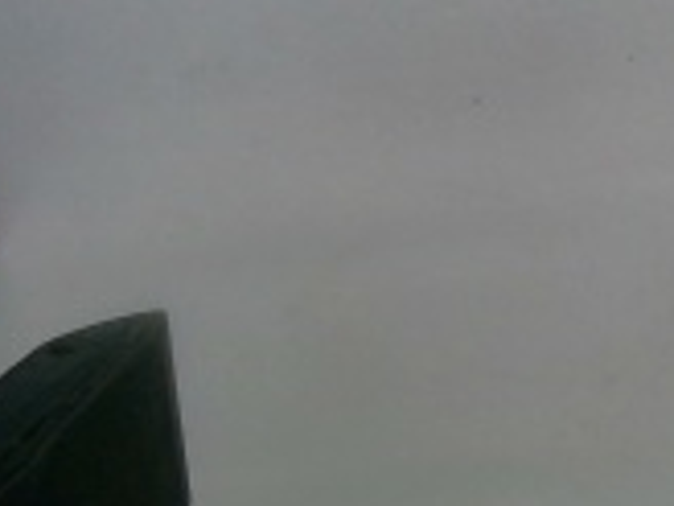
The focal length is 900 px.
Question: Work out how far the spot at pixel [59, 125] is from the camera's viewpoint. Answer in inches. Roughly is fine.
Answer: 8 inches

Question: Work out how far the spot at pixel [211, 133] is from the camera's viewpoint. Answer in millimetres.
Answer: 199 millimetres

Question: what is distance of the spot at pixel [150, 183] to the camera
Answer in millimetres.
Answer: 204 millimetres

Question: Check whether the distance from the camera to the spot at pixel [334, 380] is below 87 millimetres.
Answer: No

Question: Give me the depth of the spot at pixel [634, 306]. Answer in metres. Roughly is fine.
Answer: 0.19 metres

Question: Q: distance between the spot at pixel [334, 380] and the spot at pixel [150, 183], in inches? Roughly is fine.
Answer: 2 inches

